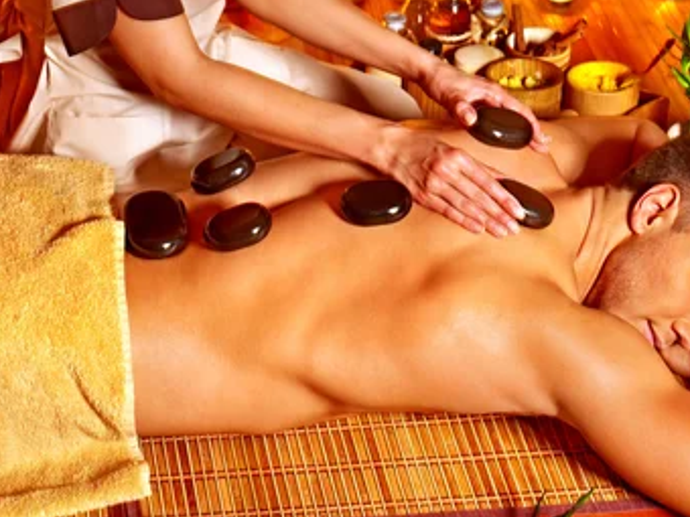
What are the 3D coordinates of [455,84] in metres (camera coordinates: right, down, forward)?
(0.19, -0.31, 3.24)

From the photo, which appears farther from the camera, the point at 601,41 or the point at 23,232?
the point at 601,41

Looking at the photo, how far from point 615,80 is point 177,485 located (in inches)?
57.1

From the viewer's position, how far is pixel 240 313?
2811mm

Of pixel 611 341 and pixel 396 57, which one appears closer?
pixel 611 341

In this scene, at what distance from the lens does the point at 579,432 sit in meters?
3.08

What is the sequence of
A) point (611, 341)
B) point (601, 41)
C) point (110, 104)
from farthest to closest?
point (601, 41) → point (110, 104) → point (611, 341)

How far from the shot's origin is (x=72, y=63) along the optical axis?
329 cm

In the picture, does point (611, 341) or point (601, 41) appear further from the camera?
point (601, 41)

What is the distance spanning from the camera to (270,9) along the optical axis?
3.60 meters

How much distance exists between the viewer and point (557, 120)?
337 cm

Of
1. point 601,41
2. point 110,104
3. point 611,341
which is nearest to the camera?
point 611,341

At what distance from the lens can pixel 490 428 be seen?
10.1 feet

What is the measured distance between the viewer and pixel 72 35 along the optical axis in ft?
9.88

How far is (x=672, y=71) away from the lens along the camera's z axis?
388cm

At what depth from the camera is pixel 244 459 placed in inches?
119

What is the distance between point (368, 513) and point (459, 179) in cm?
55

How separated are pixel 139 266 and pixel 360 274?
1.15ft

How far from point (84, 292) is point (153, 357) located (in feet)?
0.48

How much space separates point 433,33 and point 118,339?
57.5 inches

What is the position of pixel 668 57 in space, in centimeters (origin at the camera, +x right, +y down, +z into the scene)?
(75, -47, 427)

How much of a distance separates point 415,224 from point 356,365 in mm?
241

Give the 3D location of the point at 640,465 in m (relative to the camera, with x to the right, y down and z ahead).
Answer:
(0.45, 0.31, 2.80)
